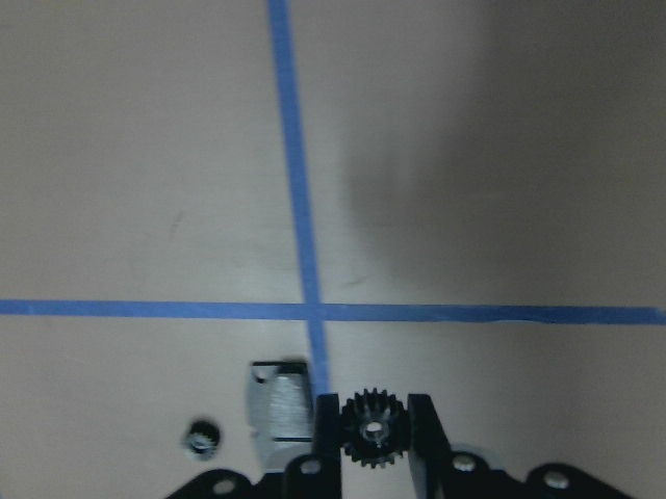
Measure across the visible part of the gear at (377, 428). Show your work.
Actual span ≈ 1.9 cm
Edges: (342, 428), (409, 428)
Span in the image = 409 − 342 = 67 px
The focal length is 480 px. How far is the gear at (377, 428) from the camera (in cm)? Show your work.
Depth = focal length × actual span / span in the image = 480 × 1.9 / 67 = 13.6 cm
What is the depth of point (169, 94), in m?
0.23
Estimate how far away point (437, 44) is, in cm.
21.3
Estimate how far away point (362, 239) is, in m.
0.24
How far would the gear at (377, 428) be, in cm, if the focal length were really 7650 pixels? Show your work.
Depth = focal length × actual span / span in the image = 7650 × 1.9 / 67 = 216.9 cm
